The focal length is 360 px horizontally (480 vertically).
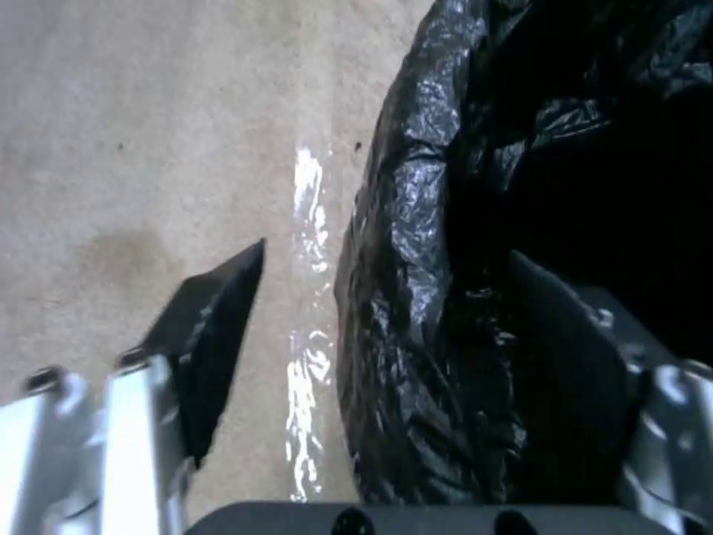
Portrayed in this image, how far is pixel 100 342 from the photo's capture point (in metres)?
0.341

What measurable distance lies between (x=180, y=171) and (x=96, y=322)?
147 mm

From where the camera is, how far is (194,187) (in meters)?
0.407

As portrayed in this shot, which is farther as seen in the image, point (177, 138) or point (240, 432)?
point (177, 138)

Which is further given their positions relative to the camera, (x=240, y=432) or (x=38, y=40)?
(x=38, y=40)

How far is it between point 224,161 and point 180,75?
119 millimetres

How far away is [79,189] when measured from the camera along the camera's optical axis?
0.388m

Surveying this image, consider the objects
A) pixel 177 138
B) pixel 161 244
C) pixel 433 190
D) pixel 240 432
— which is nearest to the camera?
pixel 433 190

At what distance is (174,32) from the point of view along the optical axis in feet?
1.580

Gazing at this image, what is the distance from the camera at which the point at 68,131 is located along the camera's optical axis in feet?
1.342

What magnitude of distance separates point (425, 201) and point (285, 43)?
465 millimetres

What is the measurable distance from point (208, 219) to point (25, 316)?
176 mm

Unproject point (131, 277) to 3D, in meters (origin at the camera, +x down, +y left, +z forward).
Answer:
(0.009, 0.228, 0.365)

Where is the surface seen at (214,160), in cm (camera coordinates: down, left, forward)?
(-9.2, 16.5, 42.1)

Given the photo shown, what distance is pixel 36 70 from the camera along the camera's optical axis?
43.0 cm

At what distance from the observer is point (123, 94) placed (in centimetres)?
43.6

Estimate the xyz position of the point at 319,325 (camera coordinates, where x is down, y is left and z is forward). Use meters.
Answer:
(0.046, 0.037, 0.376)

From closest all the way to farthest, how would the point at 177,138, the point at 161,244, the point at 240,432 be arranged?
1. the point at 240,432
2. the point at 161,244
3. the point at 177,138

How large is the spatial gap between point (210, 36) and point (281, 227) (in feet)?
0.799

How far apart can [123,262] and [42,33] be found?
277 millimetres

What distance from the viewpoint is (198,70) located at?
18.27 inches

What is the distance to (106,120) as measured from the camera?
0.421 m

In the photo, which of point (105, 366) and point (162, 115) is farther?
point (162, 115)
